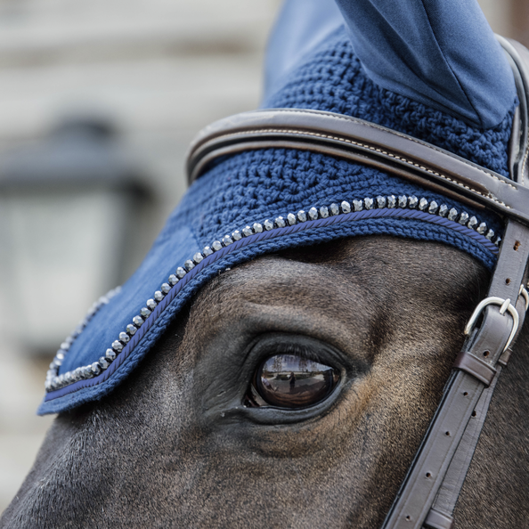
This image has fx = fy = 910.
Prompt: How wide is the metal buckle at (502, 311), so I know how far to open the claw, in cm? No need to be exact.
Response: 3

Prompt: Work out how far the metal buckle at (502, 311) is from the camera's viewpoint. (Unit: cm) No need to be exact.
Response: 49

